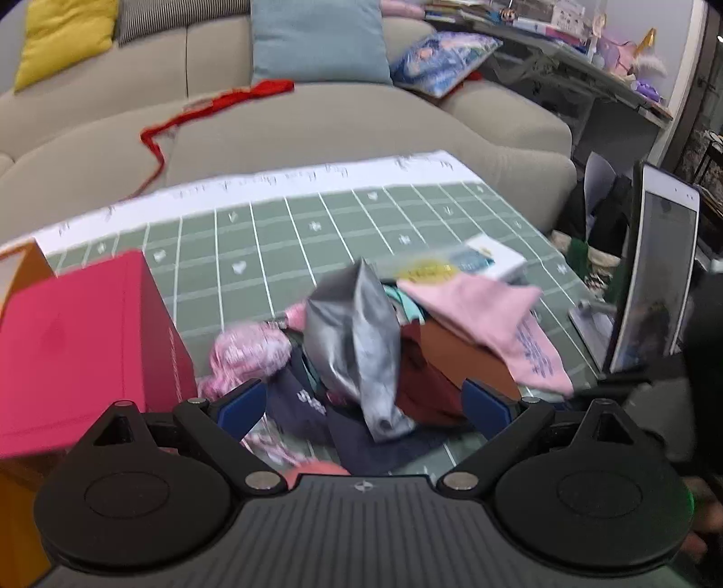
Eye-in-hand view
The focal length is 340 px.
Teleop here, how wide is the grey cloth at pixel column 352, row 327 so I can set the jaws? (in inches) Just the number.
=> 2.3
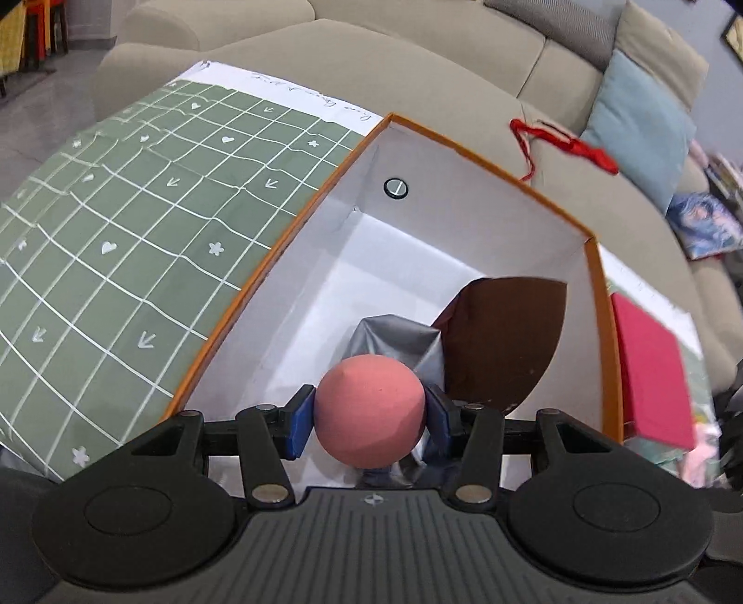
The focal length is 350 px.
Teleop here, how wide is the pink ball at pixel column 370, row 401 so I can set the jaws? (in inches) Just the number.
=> 1.6
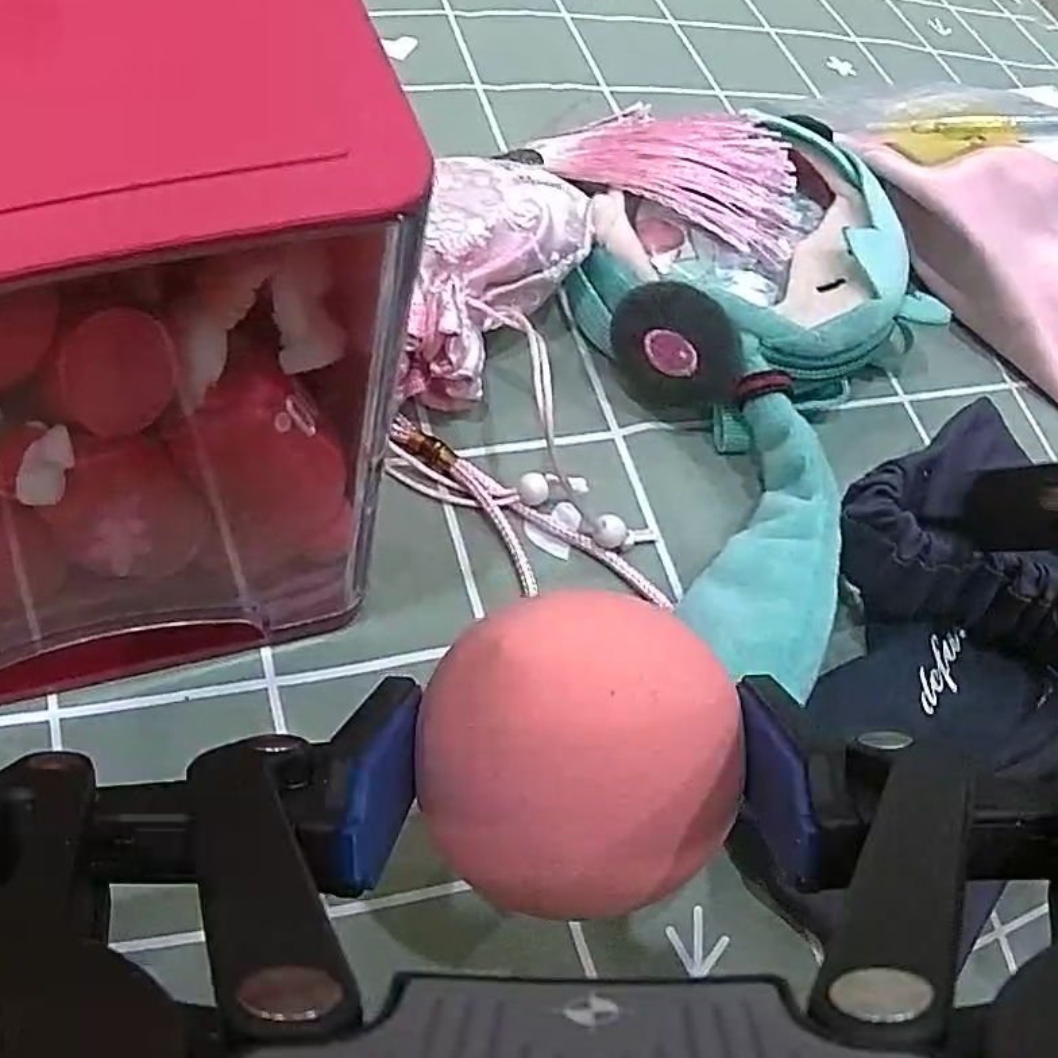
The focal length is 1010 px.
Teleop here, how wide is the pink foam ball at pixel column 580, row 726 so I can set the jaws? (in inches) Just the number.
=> 1.6
